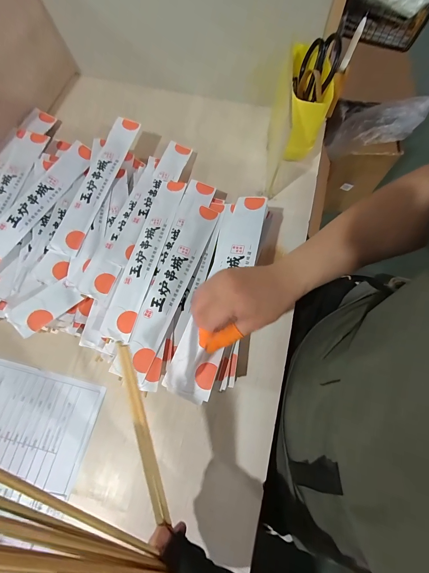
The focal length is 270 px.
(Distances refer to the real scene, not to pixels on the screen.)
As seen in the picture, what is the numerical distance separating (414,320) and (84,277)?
392mm

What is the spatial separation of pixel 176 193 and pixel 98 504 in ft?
1.486

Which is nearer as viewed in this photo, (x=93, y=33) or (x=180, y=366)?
(x=180, y=366)

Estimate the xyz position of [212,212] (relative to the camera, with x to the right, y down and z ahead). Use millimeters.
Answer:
(-3, -121, 443)

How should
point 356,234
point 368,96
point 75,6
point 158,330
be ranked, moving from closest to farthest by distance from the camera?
point 356,234 < point 158,330 < point 75,6 < point 368,96

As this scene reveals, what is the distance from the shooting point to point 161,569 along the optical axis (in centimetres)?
22.4

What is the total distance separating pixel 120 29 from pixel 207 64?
182mm

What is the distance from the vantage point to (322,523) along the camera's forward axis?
1.050 feet

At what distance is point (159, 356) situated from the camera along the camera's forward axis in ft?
1.172

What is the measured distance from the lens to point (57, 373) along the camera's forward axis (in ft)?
1.323

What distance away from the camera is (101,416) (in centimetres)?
37.8

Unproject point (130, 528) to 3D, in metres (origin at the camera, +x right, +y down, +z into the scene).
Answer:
(-0.099, 0.287, 0.321)

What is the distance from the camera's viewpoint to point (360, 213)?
0.318m

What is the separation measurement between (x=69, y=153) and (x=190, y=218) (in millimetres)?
249

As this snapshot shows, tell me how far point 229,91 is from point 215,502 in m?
0.752

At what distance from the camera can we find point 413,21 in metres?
0.481

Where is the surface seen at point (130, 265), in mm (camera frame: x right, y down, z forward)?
(-123, -31, 399)

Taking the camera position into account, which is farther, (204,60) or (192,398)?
(204,60)

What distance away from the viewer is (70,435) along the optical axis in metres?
0.373

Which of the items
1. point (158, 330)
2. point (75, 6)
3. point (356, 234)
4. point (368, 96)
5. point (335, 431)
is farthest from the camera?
point (368, 96)

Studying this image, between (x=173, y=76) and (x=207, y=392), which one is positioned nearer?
(x=207, y=392)

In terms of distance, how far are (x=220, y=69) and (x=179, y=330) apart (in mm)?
544

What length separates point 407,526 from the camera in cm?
17.9
